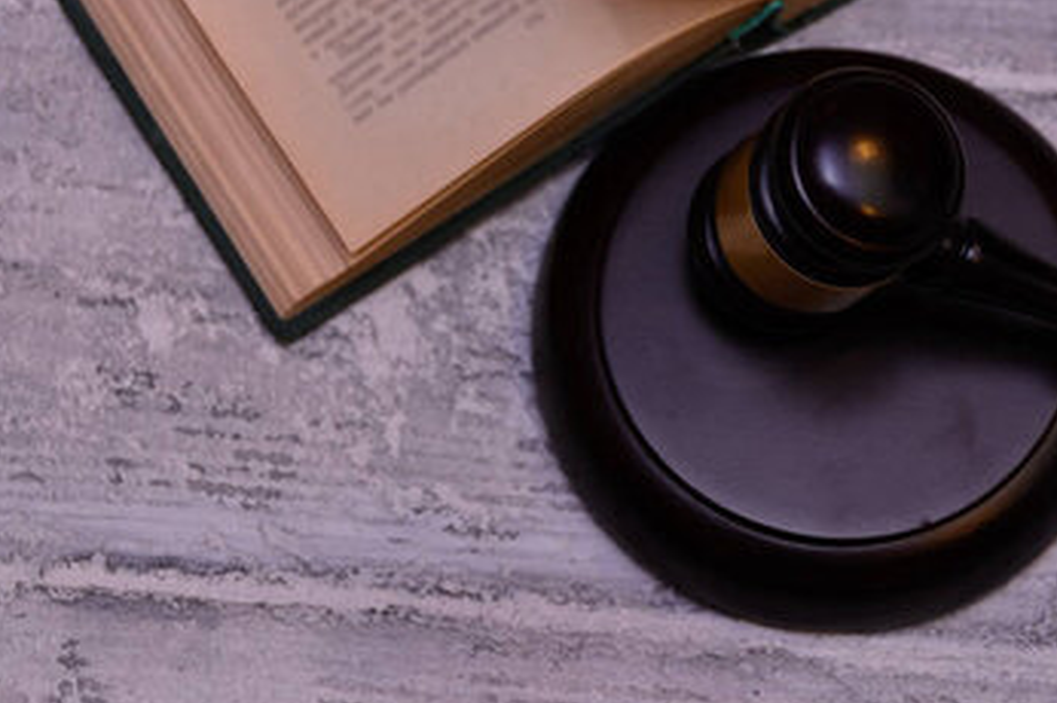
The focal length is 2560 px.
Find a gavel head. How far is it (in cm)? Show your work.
Position in the image: (826, 200)
Edges: (707, 294), (942, 108)
Apparent size = sqrt((942 - 707)^2 + (294 - 108)^2) = 300 px
Actual size: about 4.7 cm
Distance = focal length * actual size / apparent size = 2560 * 4.7 / 300 = 40.1 cm
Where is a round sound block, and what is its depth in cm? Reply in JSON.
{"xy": [832, 408], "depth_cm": 47.6}
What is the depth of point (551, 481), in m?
0.515
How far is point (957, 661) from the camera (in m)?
0.512
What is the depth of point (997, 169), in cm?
48.4
